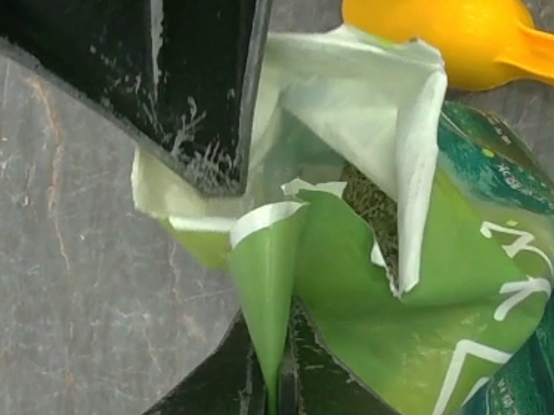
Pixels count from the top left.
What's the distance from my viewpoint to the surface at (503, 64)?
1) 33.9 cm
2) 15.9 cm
1
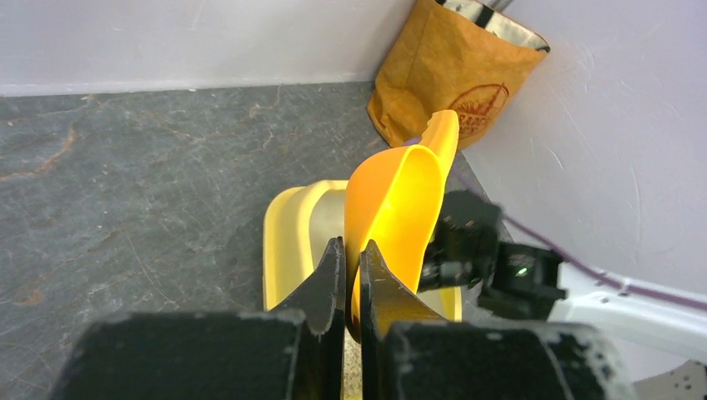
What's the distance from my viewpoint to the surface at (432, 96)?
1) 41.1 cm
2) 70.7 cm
2
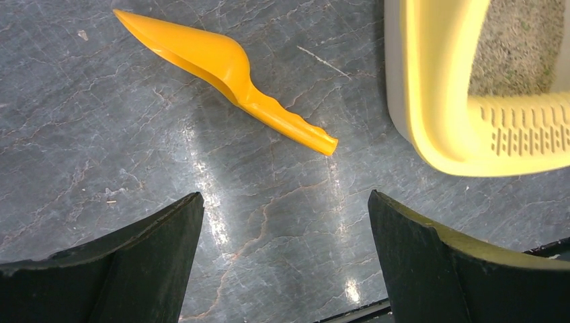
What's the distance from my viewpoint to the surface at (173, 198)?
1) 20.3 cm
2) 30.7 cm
2
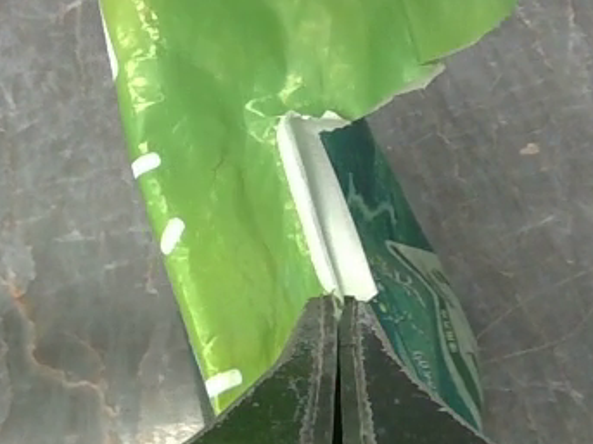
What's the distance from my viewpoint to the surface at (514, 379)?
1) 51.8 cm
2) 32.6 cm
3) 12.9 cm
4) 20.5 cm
2
